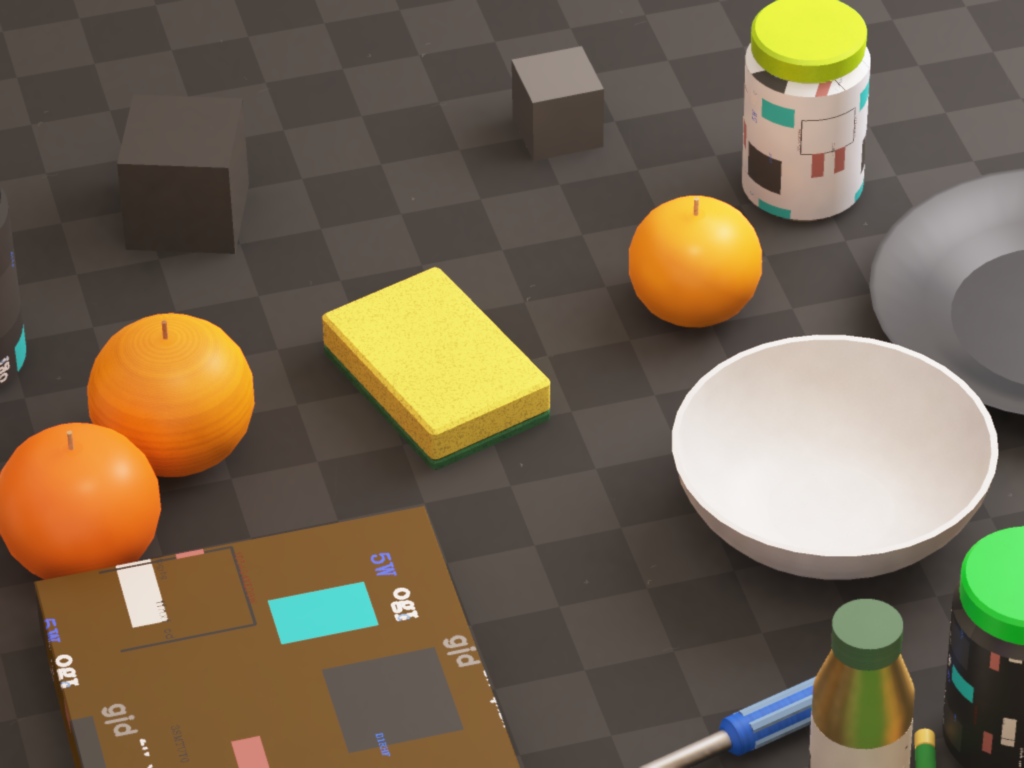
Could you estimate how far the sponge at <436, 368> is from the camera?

203 centimetres

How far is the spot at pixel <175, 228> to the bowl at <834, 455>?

37 centimetres

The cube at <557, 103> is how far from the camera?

217 centimetres

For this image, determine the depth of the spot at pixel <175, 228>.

213 centimetres

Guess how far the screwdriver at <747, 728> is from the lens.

186 centimetres

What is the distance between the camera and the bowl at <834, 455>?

201 centimetres

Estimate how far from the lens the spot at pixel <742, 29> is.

227 centimetres

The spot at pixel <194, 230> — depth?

213 centimetres

